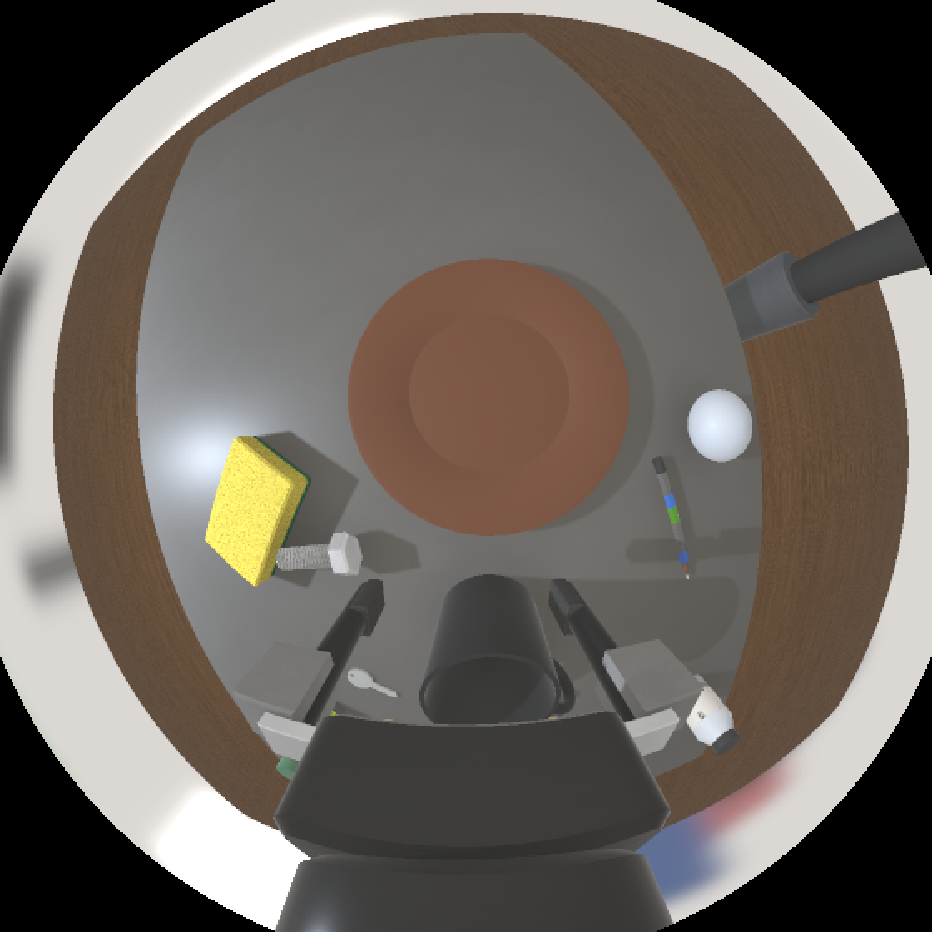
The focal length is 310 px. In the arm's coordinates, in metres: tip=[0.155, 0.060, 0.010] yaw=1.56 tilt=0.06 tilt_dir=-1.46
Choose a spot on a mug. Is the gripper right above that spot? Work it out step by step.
Mug: at (491, 684)
Spot straight below the gripper: (472, 541)
Error right in the picture ≈ 0.017 m
Error up in the picture ≈ -0.105 m
Picture right, in the arm's axes = (cos(yaw), sin(yaw)) = (cos(1.56), sin(1.56)) = (0.011, 1.000)
Picture up, in the arm's axes = (-sin(yaw), cos(yaw)) = (-1.000, 0.011)
Move = error right × picture right + error up × picture up = 0.017 × (0.011, 1.000) + (-0.105) × (-1.000, 0.011) = (0.105, 0.016) m
Target = tip + move = (0.155, 0.060) + (0.105, 0.016) = (0.260, 0.076) m
Distance to move = √(0.105² + 0.016²) = 0.106 m
Lined up (within 0.02 m)? 0.106 ≥ 0.02, so no
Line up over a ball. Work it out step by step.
Ball: at (719, 425)
Spot straight below the gripper: (472, 541)
Error right in the picture ≈ 0.177 m
Error up in the picture ≈ 0.093 m
Picture right, in the arm's axes = (cos(yaw), sin(yaw)) = (cos(1.56), sin(1.56)) = (0.011, 1.000)
Picture up, in the arm's axes = (-sin(yaw), cos(yaw)) = (-1.000, 0.011)
Move = error right × picture right + error up × picture up = 0.177 × (0.011, 1.000) + 0.093 × (-1.000, 0.011) = (-0.091, 0.178) m
Target = tip + move = (0.155, 0.060) + (-0.091, 0.178) = (0.064, 0.238) m
Distance to move = √((-0.091)² + 0.178²) = 0.200 m
Lined up to begin with (within 0.02 m)? 0.200 ≥ 0.02, so no
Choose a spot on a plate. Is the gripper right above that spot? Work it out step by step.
Plate: at (488, 396)
Spot straight below the gripper: (472, 541)
Error right in the picture ≈ 0.011 m
Error up in the picture ≈ 0.108 m
Picture right, in the arm's axes = (cos(yaw), sin(yaw)) = (cos(1.56), sin(1.56)) = (0.011, 1.000)
Picture up, in the arm's axes = (-sin(yaw), cos(yaw)) = (-1.000, 0.011)
Move = error right × picture right + error up × picture up = 0.011 × (0.011, 1.000) + 0.108 × (-1.000, 0.011) = (-0.108, 0.012) m
Target = tip + move = (0.155, 0.060) + (-0.108, 0.012) = (0.047, 0.072) m
Distance to move = √((-0.108)² + 0.012²) = 0.109 m
Lined up (within 0.02 m)? 0.109 ≥ 0.02, so no
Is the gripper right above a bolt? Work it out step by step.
Bolt: at (318, 556)
Spot straight below the gripper: (472, 541)
Error right in the picture ≈ -0.118 m
Error up in the picture ≈ -0.010 m
Picture right, in the arm's axes = (cos(yaw), sin(yaw)) = (cos(1.56), sin(1.56)) = (0.011, 1.000)
Picture up, in the arm's axes = (-sin(yaw), cos(yaw)) = (-1.000, 0.011)
Move = error right × picture right + error up × picture up = -0.118 × (0.011, 1.000) + (-0.010) × (-1.000, 0.011) = (0.009, -0.118) m
Target = tip + move = (0.155, 0.060) + (0.009, -0.118) = (0.164, -0.058) m
Distance to move = √(0.009² + (-0.118)²) = 0.118 m
Lined up (within 0.02 m)? 0.118 ≥ 0.02, so no
